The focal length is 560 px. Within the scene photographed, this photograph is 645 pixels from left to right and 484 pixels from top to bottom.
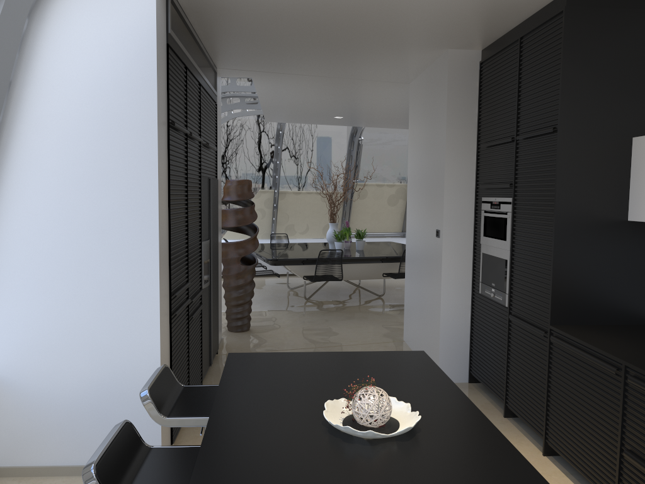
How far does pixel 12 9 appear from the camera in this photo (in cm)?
296

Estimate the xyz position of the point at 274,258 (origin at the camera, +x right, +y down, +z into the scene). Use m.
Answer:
(-0.67, 0.23, 7.82)

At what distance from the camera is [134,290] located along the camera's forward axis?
3213 mm

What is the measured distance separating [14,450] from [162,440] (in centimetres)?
84

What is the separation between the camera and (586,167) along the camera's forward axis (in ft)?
11.3

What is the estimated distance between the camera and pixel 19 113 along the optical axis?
310 cm

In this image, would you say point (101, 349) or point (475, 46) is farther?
point (475, 46)

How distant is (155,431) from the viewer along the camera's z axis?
329 cm

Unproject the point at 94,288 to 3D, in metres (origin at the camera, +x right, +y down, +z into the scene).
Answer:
(-1.31, 0.27, 3.20)

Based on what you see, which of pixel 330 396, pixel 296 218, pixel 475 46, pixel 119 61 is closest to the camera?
pixel 330 396

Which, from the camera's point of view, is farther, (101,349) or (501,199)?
(501,199)

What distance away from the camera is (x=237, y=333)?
665cm

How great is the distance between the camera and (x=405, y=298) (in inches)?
251

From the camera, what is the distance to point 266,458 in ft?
5.57

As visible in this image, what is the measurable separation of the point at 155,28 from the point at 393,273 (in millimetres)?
6159

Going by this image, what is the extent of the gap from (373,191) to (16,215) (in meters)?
9.30

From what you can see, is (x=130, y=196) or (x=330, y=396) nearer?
(x=330, y=396)

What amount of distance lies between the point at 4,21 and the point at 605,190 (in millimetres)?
3583

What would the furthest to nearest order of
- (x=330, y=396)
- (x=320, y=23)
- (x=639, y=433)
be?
(x=320, y=23) > (x=639, y=433) > (x=330, y=396)

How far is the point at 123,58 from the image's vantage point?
3101mm

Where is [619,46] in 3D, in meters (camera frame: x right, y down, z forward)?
(1.81, -1.19, 3.40)

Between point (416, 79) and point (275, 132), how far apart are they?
5354 mm

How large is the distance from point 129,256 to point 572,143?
8.98ft
